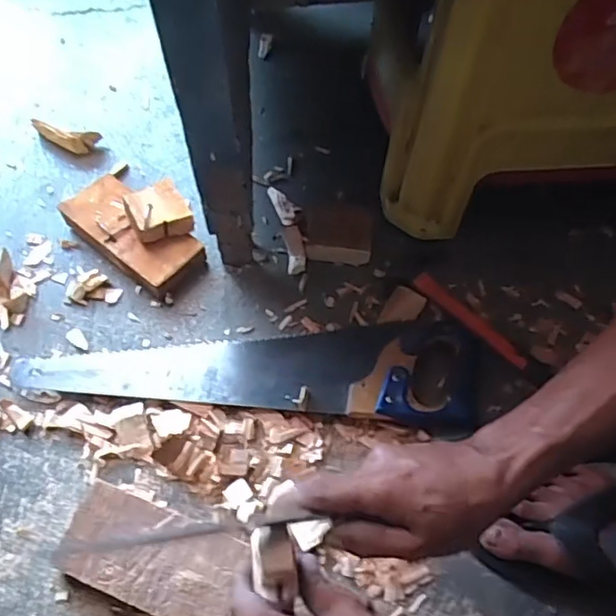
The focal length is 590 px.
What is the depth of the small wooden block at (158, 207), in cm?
69.9
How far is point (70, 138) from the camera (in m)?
0.793
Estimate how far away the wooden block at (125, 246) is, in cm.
71.5
